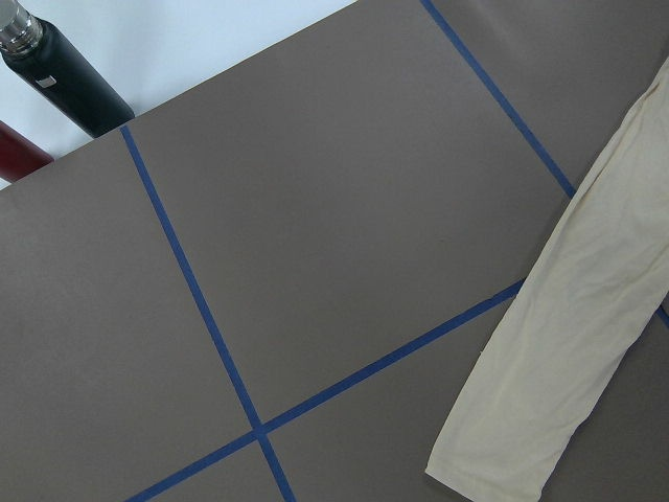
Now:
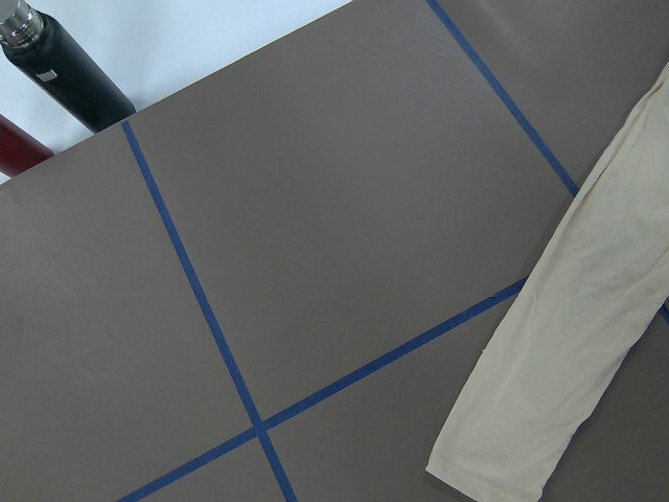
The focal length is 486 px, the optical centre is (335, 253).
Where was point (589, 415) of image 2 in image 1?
[587, 416]
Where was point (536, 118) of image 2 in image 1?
[533, 120]
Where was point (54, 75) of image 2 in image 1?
[53, 81]
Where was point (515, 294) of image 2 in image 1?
[513, 295]
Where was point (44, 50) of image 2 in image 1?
[43, 57]
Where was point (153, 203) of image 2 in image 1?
[152, 207]
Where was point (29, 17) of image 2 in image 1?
[28, 23]
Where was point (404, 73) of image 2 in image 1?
[401, 77]
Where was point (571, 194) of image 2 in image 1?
[568, 195]
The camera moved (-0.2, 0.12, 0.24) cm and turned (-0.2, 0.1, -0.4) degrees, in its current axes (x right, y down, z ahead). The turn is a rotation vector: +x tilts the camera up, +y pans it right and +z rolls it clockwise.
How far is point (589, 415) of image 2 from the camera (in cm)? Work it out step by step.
In image 1: (587, 416)
Lens distortion: small
With the camera's turn undone = (587, 416) rotated by (0.2, -0.1, 0.4) degrees = (584, 416)
Disparity in x = 584 - 589 = -5 px, too small to triangulate
Depth by eye: about 44.8 cm
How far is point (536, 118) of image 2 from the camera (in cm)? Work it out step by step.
In image 1: (533, 120)
Lens distortion: small
With the camera's turn undone = (533, 120) rotated by (0.2, -0.1, 0.4) degrees = (533, 120)
Disparity in x = 533 - 536 = -3 px, too small to triangulate
Depth by eye: about 53.5 cm
